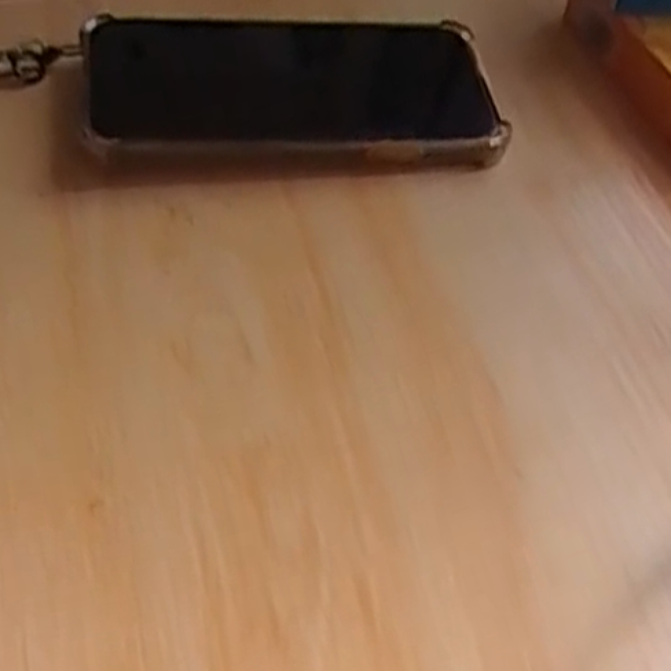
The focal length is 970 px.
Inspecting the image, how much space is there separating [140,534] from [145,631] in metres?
0.028

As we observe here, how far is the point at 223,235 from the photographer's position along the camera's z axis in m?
0.345

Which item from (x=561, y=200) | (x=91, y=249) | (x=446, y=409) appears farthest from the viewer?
(x=561, y=200)

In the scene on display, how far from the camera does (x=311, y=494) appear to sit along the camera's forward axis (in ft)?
0.907

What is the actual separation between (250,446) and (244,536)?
0.029m

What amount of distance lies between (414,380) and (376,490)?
4.7cm

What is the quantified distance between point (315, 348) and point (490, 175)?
0.115 meters

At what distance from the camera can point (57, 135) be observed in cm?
37.3

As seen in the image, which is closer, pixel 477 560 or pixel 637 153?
pixel 477 560

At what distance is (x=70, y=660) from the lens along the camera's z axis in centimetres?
24.5

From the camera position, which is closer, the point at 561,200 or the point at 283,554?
the point at 283,554

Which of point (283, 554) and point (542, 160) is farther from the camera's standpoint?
point (542, 160)

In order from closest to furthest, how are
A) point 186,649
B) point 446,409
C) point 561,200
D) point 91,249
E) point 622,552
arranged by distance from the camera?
1. point 186,649
2. point 622,552
3. point 446,409
4. point 91,249
5. point 561,200

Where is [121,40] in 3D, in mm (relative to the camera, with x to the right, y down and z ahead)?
(-87, -119, 399)

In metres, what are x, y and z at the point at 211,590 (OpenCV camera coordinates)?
(-0.033, 0.068, 0.254)

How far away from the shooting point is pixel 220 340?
311mm

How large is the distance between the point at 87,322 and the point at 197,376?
0.153ft

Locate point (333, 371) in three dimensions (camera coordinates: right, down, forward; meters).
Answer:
(-0.001, 0.012, 0.314)

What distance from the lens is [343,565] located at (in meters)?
0.264

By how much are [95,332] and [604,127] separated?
222 mm

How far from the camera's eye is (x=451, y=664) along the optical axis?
24.5cm

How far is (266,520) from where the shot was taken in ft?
0.879

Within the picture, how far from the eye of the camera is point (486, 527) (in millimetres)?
276
